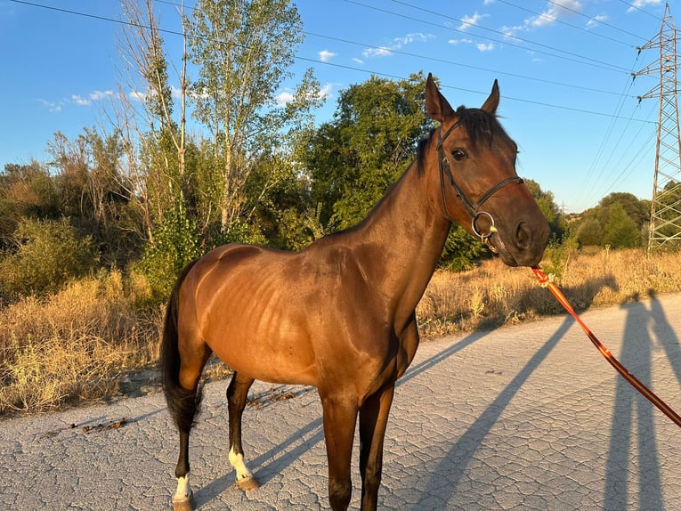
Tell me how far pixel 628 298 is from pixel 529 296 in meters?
3.09

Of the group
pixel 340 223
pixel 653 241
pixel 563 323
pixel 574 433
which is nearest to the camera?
pixel 574 433

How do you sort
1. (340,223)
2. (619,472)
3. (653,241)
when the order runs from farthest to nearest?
1. (653,241)
2. (340,223)
3. (619,472)

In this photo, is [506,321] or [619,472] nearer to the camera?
[619,472]

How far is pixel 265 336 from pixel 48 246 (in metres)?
10.5

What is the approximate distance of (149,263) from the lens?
8105mm

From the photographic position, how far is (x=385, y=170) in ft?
58.6

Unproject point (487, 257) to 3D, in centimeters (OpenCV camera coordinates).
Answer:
(795, 12, 2151)

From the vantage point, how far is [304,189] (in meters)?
20.1

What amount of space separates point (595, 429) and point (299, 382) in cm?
303

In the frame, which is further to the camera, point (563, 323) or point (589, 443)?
point (563, 323)

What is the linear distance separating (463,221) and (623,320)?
829cm

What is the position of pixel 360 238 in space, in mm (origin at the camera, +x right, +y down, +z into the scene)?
(97, -86, 1974)

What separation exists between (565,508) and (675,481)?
0.95 m

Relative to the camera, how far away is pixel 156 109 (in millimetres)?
10509

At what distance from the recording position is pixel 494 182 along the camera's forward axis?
1.46 metres

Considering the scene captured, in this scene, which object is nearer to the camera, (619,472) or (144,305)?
(619,472)

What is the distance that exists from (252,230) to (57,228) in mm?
5325

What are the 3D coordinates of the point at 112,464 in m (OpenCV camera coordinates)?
(-1.77, 1.62, 3.08)

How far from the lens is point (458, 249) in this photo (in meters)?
18.3

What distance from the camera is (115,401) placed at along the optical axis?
4415mm

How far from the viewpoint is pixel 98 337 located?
540 cm

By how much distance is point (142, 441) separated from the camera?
3.49m
